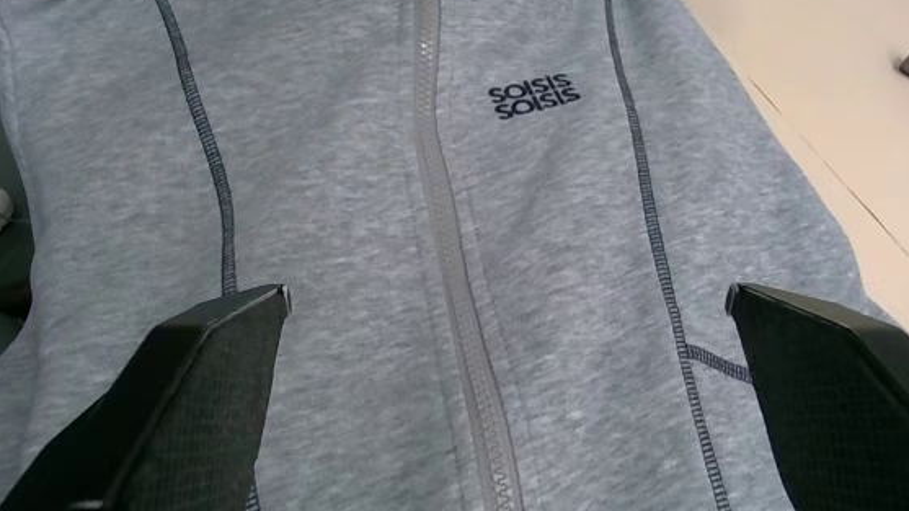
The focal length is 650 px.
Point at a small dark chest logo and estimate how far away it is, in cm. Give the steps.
Pixel: (534, 102)
Edges: (493, 105), (574, 86)
Span in pixels = √((574 - 493)² + (105 - 86)²) = 83 px
True span ≈ 4.1 cm
Distance = focal length × true span / span in pixels = 650 × 4.1 / 83 = 32.1 cm
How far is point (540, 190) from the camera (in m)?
0.274
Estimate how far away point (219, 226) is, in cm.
24.9
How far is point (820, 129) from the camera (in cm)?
38.7
